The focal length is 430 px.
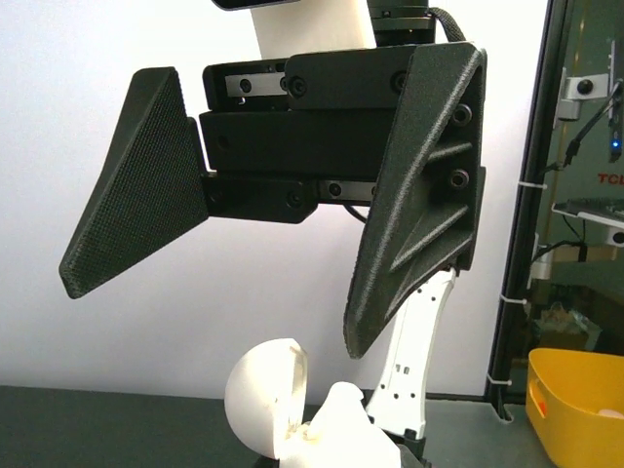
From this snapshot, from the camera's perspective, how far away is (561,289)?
2.68m

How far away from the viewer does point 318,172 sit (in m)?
0.18

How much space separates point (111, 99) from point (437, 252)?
728 mm

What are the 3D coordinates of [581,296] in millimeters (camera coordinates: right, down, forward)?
(1780, 415, 2674)

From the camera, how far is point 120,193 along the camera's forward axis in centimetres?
15.3

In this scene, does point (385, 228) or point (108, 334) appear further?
point (108, 334)

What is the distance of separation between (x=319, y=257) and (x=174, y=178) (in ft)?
1.93

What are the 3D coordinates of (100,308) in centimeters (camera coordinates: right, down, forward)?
(-38.1, 13.5, 78.9)

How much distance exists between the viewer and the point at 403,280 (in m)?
0.12

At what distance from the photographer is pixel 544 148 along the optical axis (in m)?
0.68

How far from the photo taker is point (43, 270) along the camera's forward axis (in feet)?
2.56

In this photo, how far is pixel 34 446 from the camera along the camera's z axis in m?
0.63

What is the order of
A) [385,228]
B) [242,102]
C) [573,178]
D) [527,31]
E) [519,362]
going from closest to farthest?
[385,228] → [242,102] → [527,31] → [519,362] → [573,178]

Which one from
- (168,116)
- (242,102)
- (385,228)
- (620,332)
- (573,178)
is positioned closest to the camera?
(385,228)

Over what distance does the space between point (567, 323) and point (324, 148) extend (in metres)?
3.15

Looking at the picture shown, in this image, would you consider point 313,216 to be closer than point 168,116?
No

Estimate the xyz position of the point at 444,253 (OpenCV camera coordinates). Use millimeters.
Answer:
(44, 6, 139)

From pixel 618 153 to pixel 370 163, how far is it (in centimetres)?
52.3

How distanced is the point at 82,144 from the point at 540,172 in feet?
2.53

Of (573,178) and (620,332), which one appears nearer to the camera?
(573,178)

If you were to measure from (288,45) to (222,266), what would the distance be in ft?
2.06

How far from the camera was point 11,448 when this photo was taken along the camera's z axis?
2.042 feet

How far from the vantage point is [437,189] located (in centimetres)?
14.3
